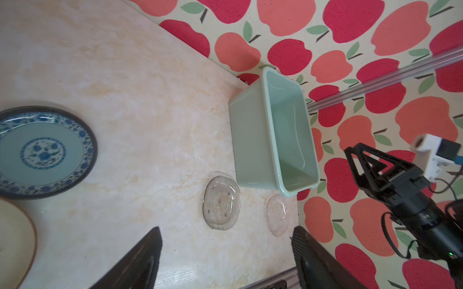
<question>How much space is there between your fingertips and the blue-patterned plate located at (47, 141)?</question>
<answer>The separation between the fingertips and the blue-patterned plate measures 391 millimetres.</answer>
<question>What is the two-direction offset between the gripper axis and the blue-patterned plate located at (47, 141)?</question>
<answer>In the tool frame, pointing the fingers straight at the blue-patterned plate located at (47, 141) calls for a shift of 328 millimetres left and 45 millimetres down.</answer>
